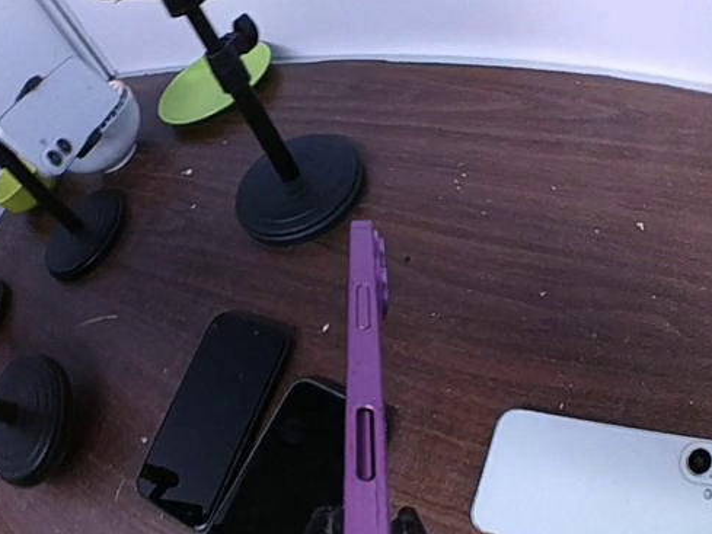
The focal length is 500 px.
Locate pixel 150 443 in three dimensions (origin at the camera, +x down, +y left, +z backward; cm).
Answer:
(12.7, 14.8, -32.1)

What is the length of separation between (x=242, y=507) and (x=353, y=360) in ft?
0.712

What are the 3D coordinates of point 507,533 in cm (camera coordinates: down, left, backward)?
(13.6, -7.7, -21.9)

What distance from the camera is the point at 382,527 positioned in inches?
2.79

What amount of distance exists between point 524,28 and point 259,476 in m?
0.435

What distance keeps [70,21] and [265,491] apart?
782 mm

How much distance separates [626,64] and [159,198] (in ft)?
1.555

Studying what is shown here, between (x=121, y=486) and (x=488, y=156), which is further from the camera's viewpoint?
(x=488, y=156)

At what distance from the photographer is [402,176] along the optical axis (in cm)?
38.3

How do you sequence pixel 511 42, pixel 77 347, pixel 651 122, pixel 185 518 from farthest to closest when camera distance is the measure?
pixel 511 42, pixel 77 347, pixel 651 122, pixel 185 518

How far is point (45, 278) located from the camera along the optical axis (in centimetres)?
47.1

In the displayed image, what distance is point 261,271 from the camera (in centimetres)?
37.5

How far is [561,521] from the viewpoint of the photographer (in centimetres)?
21.3

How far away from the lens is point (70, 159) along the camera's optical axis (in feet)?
1.149

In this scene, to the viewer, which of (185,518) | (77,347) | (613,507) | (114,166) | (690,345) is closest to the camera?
(613,507)

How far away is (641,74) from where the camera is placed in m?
0.370

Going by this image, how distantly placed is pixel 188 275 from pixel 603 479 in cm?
33.9

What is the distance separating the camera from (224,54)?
28.7cm

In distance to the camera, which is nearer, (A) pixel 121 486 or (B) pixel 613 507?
(B) pixel 613 507

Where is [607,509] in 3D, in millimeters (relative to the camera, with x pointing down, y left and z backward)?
(124, -128, -208)

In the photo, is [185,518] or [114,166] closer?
[185,518]

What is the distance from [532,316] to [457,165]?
0.140 m

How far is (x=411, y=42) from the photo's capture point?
1.589 ft
